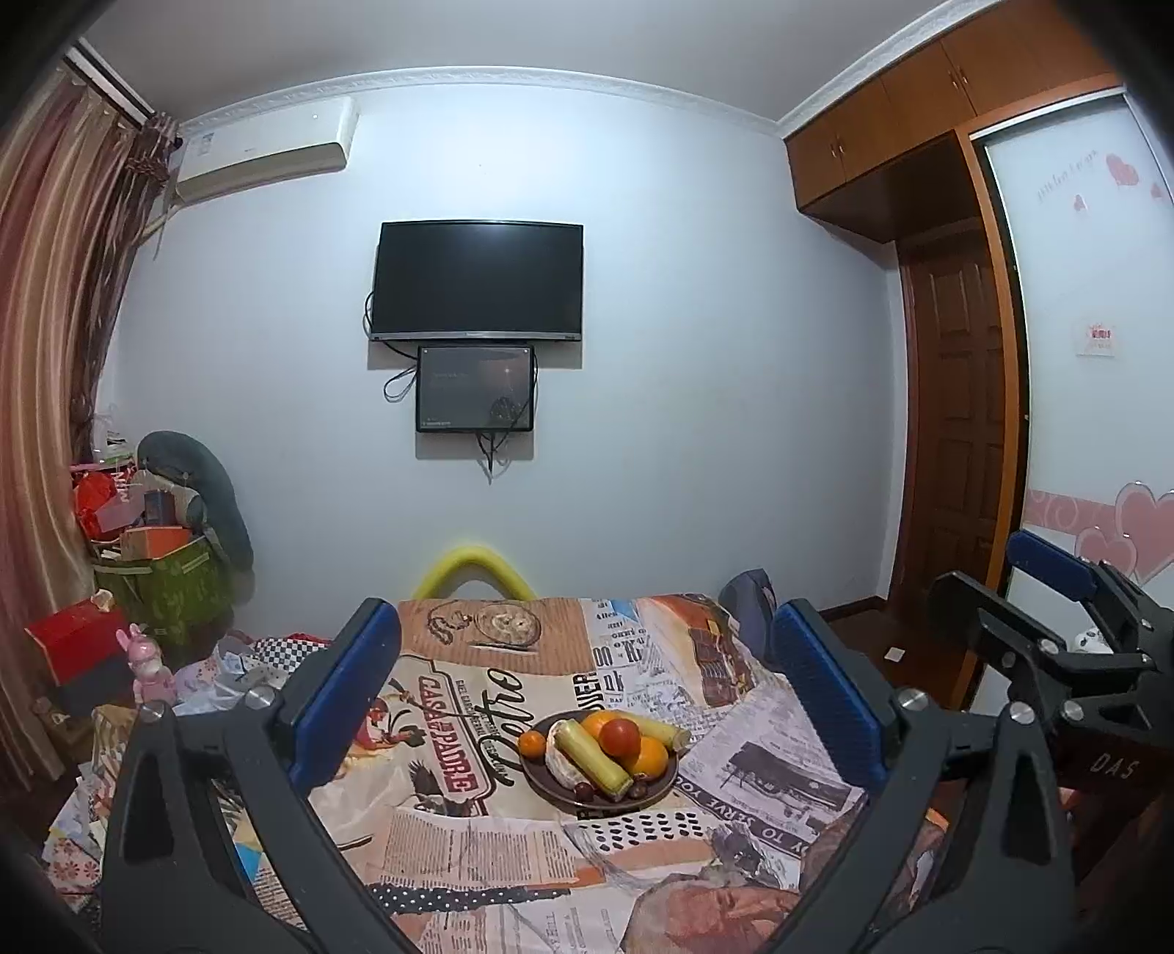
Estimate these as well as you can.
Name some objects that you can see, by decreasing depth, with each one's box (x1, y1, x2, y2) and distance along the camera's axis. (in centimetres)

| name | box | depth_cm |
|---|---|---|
| brown wooden door | [891, 228, 1005, 628] | 157.8 |
| brown wooden door | [787, 113, 845, 208] | 148.3 |
| black television | [368, 220, 583, 341] | 135.1 |
| orange fruit | [517, 730, 546, 760] | 45.6 |
| orange fruit | [619, 736, 669, 782] | 43.5 |
| orange fruit | [597, 718, 641, 760] | 43.1 |
| brown round plate | [519, 710, 679, 817] | 42.8 |

